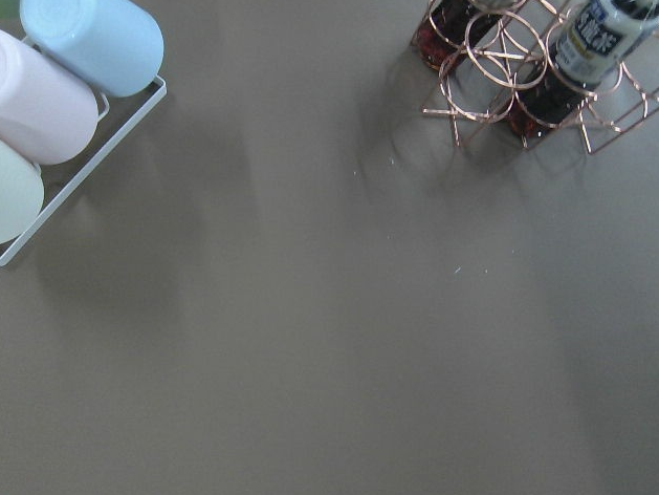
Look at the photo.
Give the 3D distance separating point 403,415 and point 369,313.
It's about 10.0 cm.
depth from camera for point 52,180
The camera is 43.9 cm from point 52,180.
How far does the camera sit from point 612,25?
Point 612,25 sits about 42.6 cm away.
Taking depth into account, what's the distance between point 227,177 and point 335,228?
Straight line: 11.8 cm.
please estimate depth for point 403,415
45.2 cm or so.
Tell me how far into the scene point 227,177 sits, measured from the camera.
Depth: 48.1 cm.
